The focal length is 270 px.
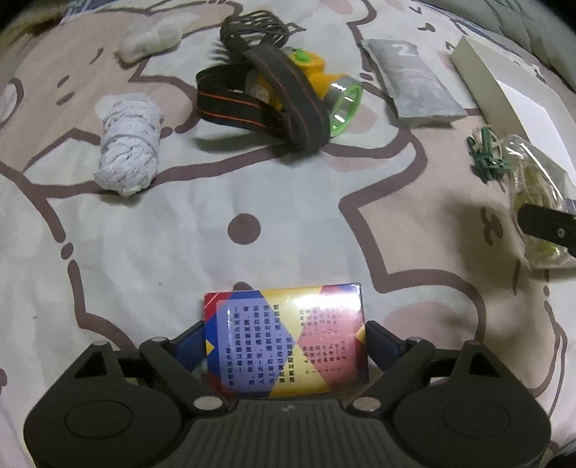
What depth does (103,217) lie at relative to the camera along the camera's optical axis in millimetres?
156

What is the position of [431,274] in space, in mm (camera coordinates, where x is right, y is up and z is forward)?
(99, -8, 169)

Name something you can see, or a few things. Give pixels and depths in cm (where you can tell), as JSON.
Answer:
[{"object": "white crumpled wad", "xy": [151, 38]}, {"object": "colourful printed box", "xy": [284, 338], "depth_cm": 13.4}, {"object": "yellow headlamp", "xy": [288, 97], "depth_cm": 14.2}]

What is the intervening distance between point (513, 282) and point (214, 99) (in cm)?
27.3

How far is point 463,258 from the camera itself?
0.574ft

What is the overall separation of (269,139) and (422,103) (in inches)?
5.67

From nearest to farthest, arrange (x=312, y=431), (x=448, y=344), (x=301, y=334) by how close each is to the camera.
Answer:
(x=312, y=431) < (x=301, y=334) < (x=448, y=344)

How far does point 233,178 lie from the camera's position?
173mm

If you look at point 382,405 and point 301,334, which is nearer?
point 382,405

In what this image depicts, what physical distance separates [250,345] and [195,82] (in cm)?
22.5

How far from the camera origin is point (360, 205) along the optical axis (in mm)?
175

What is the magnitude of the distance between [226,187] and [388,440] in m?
0.166

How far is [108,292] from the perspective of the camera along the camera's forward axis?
144 mm

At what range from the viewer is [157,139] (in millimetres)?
161

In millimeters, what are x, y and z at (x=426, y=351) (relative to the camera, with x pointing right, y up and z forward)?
(51, -33, 87)

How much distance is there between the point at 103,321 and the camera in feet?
0.457

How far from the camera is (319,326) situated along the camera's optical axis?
0.136 m

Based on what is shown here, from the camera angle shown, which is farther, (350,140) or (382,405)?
(350,140)
